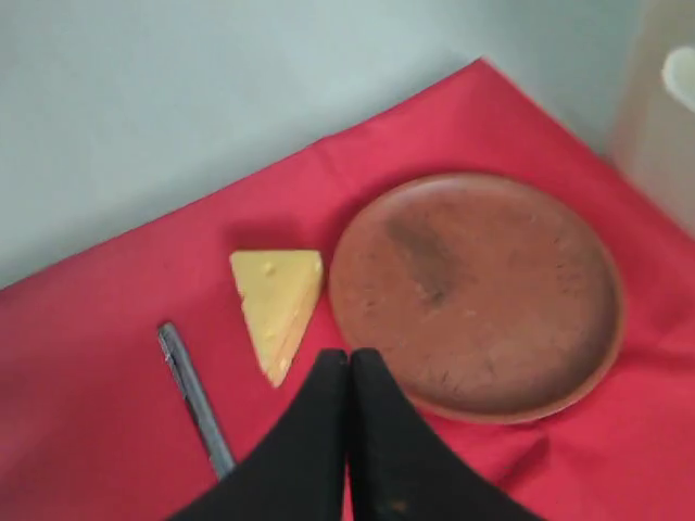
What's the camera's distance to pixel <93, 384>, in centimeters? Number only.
29.1
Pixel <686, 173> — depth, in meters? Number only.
0.263
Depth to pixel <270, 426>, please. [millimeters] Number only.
269
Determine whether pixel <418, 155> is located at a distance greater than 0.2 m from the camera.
Yes
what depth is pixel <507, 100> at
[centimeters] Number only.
35.7
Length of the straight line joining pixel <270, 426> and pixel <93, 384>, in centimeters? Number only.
10.2
